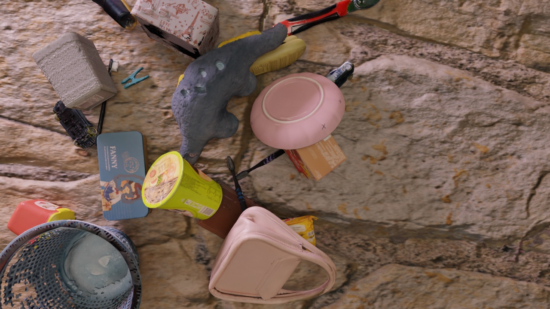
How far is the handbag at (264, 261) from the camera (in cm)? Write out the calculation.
Opposite edges: (212, 267), (336, 268)
True size ≈ 23.8 cm
Size in pixels = √((336 - 212)² + (268 - 267)²) = 124 px
Focal length ≈ 390 px
Depth = focal length · true size / size in pixels = 390 · 23.8 / 124 = 74.9 cm
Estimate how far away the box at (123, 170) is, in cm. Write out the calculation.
Opposite edges: (120, 132), (128, 219)
True size ≈ 17.1 cm
Size in pixels = √((128 - 120)² + (219 - 132)²) = 87 px
Depth = focal length · true size / size in pixels = 390 · 17.1 / 87 = 76.7 cm
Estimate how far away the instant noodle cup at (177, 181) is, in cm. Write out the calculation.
Opposite edges: (144, 177), (222, 195)
True size ≈ 15.2 cm
Size in pixels = √((222 - 144)² + (195 - 177)²) = 80 px
Depth = focal length · true size / size in pixels = 390 · 15.2 / 80 = 74.1 cm
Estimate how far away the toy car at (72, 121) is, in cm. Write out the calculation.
Opposite edges: (58, 101), (91, 146)
True size ≈ 11.0 cm
Size in pixels = √((91 - 58)² + (146 - 101)²) = 56 px
Depth = focal length · true size / size in pixels = 390 · 11.0 / 56 = 76.6 cm
